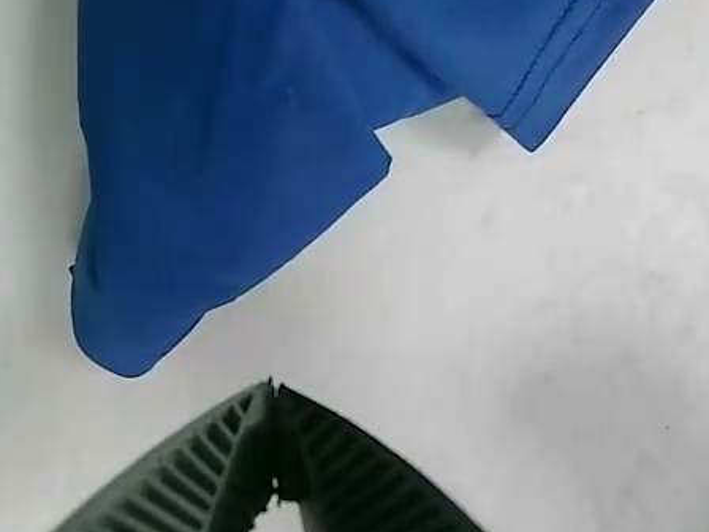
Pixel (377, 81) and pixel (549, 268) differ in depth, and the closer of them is pixel (377, 81).
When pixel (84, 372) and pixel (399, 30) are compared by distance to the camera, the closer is pixel (399, 30).
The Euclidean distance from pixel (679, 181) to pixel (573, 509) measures 10.9 centimetres.
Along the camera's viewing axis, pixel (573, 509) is 23.7 centimetres out.
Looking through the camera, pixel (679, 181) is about 22.3 centimetres away.
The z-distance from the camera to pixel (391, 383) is 23.8 centimetres.
